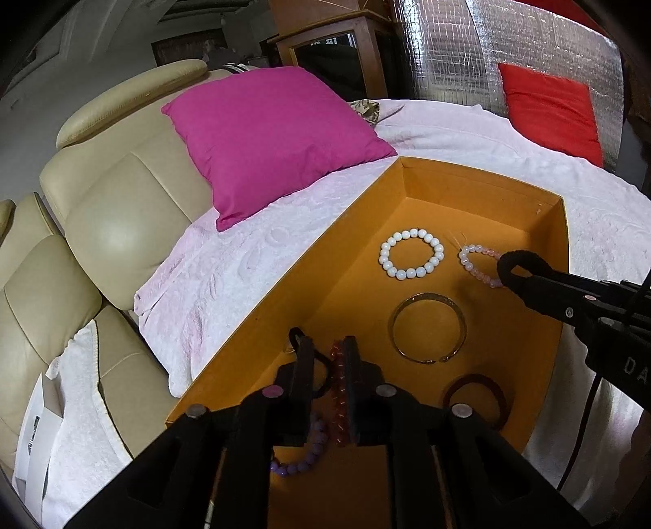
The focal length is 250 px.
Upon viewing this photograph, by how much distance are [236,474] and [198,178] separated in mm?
513

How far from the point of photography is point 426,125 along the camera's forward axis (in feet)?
1.647

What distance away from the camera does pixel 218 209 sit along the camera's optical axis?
15.85 inches

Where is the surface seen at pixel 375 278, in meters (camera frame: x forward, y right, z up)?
(0.234, 0.048, 0.000)

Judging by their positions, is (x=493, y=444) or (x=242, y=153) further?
(x=242, y=153)

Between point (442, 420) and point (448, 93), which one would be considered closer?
point (442, 420)

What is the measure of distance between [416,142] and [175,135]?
1.843 feet

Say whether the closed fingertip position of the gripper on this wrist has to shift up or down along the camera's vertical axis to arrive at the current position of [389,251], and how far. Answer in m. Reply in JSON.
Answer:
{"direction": "up", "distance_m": 0.063}

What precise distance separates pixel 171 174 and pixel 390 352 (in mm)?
492

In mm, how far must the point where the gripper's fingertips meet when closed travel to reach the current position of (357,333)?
80

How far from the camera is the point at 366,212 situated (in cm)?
24.5

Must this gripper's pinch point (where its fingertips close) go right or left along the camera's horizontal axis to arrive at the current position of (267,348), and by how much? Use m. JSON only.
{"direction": "left", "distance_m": 0.047}

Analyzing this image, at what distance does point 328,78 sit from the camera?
763 mm

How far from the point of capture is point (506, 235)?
218mm

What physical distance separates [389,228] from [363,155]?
259mm

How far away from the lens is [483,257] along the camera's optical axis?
0.207 metres

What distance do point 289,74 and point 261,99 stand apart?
0.141 meters

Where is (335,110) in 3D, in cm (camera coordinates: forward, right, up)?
(43.6, 2.2, 35.4)

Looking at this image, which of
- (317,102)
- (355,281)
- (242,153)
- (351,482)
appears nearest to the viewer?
(351,482)

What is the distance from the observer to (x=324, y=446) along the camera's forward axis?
152 mm

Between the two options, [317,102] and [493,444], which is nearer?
[493,444]

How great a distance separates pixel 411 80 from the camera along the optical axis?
0.760 meters

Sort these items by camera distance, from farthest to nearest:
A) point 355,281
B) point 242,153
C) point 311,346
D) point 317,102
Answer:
point 317,102 > point 242,153 > point 355,281 > point 311,346

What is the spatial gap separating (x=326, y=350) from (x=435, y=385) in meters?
0.093

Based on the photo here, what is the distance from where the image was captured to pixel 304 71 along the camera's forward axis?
472mm

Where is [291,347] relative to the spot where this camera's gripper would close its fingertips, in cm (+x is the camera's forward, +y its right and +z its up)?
(8.2, -2.9, -2.5)

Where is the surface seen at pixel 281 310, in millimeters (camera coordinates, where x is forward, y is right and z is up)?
(200, -35, -25)
